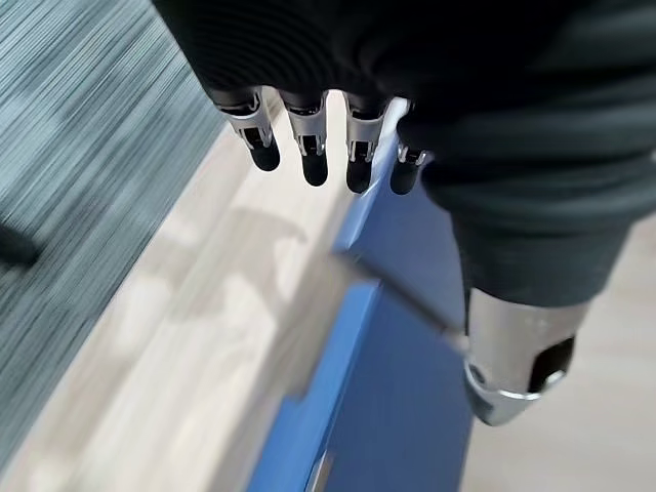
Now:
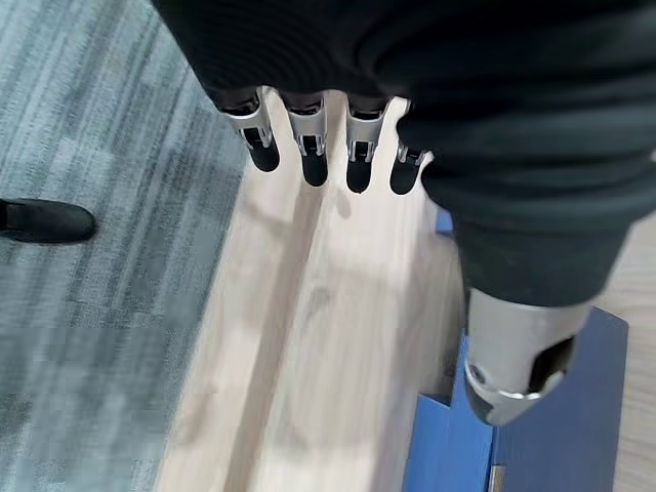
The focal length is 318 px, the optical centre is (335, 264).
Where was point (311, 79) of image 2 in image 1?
on the gripper
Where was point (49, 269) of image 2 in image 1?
out of view
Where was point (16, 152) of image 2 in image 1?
out of view
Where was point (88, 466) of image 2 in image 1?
out of view
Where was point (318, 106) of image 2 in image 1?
on the gripper
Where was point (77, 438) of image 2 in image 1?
out of view
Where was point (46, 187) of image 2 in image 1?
out of view
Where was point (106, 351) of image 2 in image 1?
out of view
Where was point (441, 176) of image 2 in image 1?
on the gripper
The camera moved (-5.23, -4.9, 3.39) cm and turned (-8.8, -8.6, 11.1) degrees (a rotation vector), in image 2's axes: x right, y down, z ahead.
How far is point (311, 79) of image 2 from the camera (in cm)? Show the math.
In image 1: it moves with the camera, so can't triangulate
Estimated depth ~ 7.0 cm
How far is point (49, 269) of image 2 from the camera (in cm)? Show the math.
In image 1: out of view, so can't triangulate
Estimated depth ~ 49.0 cm
